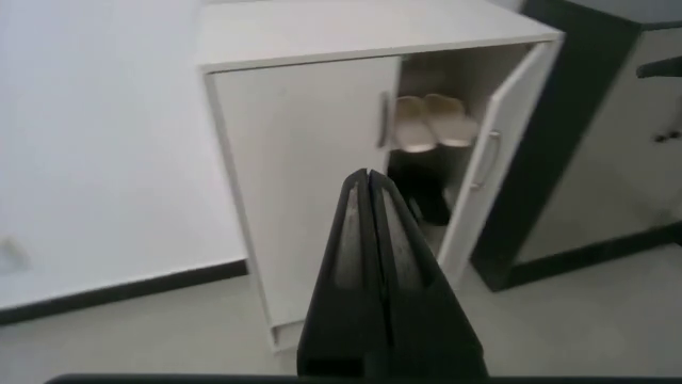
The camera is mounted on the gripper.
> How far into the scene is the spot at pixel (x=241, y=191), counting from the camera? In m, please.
0.498 m.
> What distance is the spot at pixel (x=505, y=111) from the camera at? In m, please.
0.525 m.
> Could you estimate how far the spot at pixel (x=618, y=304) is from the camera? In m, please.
0.990 m.
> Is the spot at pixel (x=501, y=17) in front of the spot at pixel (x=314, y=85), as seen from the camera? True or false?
False.
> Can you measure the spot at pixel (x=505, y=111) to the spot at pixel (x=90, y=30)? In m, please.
0.669 m.
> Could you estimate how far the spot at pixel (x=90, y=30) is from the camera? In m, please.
0.563 m.
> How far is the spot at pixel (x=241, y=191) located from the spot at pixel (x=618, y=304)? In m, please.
1.109 m.
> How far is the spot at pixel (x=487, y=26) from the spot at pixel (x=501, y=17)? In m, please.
0.062 m.
